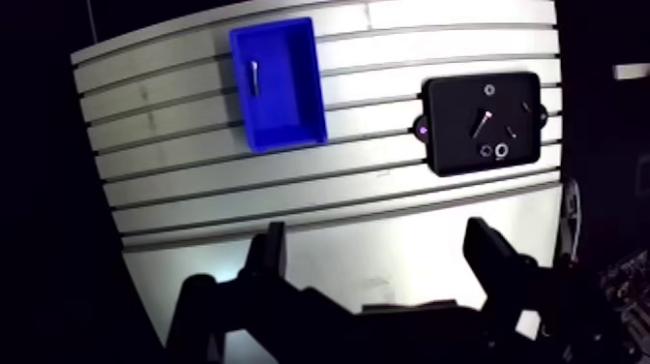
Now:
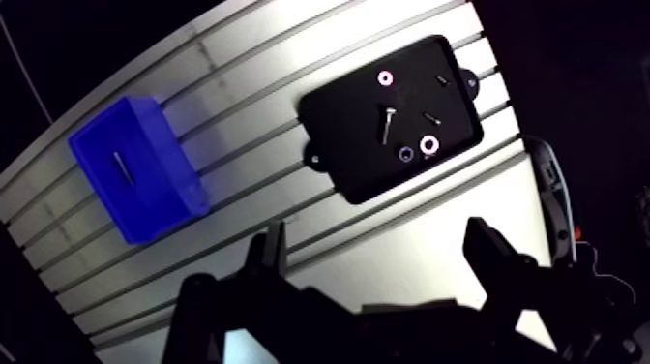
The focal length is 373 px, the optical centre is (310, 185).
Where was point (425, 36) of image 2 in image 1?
[524, 70]
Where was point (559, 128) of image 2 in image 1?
hidden
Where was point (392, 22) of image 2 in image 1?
[506, 51]
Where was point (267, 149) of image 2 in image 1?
[385, 109]
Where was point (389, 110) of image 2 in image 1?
[487, 114]
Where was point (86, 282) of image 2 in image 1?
[151, 177]
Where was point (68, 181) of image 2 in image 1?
[184, 71]
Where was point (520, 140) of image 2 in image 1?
[559, 172]
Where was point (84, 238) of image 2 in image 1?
[172, 133]
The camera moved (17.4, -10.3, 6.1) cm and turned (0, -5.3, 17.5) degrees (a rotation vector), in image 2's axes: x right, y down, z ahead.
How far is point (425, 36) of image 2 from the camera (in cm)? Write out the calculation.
Match in image 1: (524, 70)
Lens distortion: too large to triangulate
Depth ≈ 41.6 cm
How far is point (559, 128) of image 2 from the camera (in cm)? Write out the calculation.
Match in image 1: hidden, so can't triangulate
Depth ≈ 140.6 cm
